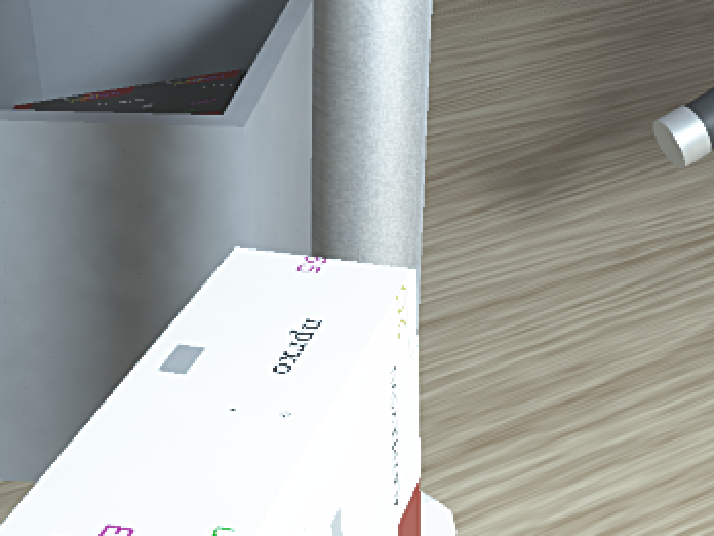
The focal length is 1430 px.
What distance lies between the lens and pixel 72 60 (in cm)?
109.9

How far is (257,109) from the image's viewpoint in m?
0.727

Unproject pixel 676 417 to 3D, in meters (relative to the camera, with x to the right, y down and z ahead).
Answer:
(0.190, 0.090, 0.850)

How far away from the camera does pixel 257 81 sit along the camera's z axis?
753mm

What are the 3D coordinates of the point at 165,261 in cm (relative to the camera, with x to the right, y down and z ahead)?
(-9.8, -0.3, 74.3)

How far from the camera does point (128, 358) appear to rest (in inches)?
30.51

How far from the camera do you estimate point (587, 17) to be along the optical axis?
1488 millimetres

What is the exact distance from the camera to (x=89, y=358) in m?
0.779

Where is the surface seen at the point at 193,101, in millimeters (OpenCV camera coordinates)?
(-109, -111, 961)

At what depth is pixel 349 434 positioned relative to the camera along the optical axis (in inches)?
14.23

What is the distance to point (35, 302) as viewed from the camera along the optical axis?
76.6cm

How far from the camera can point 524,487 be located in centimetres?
79.9
